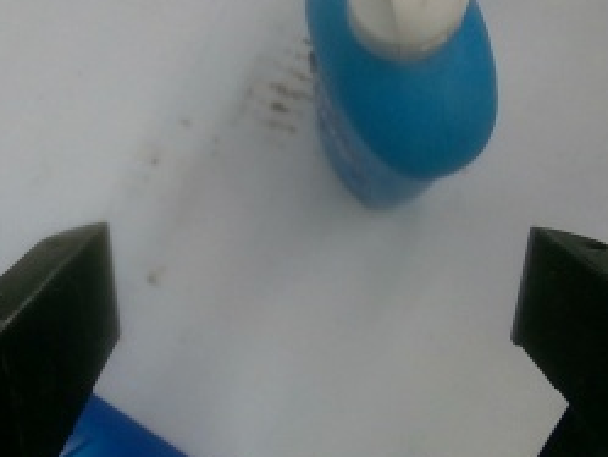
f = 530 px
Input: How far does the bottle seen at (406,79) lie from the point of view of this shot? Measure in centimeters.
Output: It's roughly 15.8 centimeters from the lens.
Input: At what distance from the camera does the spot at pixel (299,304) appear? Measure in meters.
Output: 0.329 meters from the camera.
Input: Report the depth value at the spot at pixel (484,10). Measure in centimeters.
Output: 32.8 centimeters, roughly.
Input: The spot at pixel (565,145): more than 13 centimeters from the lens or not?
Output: yep
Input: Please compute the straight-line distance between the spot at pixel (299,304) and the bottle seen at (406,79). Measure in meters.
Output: They're about 0.196 meters apart.
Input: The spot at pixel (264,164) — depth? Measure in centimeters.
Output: 33.2 centimeters, roughly.
